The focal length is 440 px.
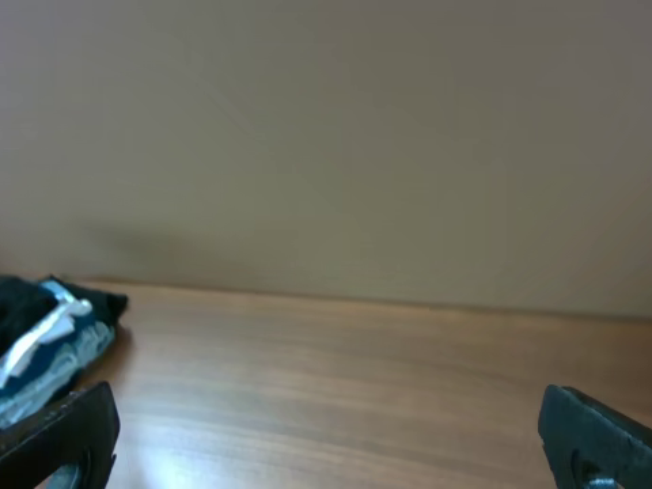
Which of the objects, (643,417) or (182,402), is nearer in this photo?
(643,417)

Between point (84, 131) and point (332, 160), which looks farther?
point (84, 131)

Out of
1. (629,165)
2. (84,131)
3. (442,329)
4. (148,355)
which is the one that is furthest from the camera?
(148,355)

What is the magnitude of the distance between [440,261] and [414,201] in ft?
0.372

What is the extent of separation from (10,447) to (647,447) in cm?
9.4

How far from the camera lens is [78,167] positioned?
63.9 cm

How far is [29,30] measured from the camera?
478 mm

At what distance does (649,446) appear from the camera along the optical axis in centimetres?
6.4

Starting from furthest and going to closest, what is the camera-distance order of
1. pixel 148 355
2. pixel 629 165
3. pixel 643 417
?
1. pixel 148 355
2. pixel 643 417
3. pixel 629 165

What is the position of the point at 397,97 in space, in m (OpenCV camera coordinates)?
(0.070, -0.144, 0.427)

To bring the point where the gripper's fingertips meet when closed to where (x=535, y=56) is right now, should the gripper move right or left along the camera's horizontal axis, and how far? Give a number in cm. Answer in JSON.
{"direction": "right", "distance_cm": 17.5}

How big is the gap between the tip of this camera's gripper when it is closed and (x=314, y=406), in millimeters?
544

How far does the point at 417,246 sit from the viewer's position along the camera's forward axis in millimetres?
586

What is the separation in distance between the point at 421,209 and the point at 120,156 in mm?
407

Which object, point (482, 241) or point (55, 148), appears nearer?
point (482, 241)

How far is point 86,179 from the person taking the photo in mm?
656

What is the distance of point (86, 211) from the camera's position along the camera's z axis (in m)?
0.717

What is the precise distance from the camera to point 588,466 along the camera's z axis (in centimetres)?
8.0

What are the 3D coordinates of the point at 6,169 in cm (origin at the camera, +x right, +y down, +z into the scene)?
(-49.2, -11.6, 68.6)

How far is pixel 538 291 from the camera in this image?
595 millimetres

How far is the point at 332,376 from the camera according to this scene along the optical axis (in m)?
0.632

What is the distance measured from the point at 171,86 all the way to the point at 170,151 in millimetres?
100

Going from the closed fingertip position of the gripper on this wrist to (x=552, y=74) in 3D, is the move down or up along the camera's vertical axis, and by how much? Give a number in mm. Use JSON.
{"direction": "up", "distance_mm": 182}

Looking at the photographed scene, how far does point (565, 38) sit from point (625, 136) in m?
0.120

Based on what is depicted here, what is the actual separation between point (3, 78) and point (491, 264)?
656mm

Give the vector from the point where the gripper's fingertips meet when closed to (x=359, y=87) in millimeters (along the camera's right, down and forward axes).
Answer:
(30, -188, 334)

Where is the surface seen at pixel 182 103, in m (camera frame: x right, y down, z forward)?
(-0.162, -0.159, 0.501)
